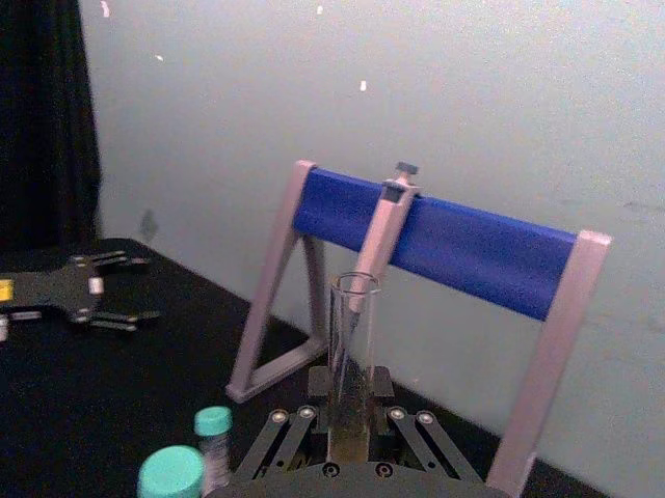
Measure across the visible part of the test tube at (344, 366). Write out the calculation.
Actual size ≈ 1.5 cm
Edges: (329, 366), (373, 368)
Size in pixels = √((373 - 329)² + (368 - 366)²) = 44 px
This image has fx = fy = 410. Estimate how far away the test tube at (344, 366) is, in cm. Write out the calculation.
Distance from the camera = focal length × actual size / size in pixels = 410 × 1.5 / 44 = 14.0 cm
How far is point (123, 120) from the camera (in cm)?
84.1
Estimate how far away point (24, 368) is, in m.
0.469
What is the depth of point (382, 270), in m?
0.360
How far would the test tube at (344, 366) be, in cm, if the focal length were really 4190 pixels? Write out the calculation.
Distance from the camera = focal length × actual size / size in pixels = 4190 × 1.5 / 44 = 142.8 cm
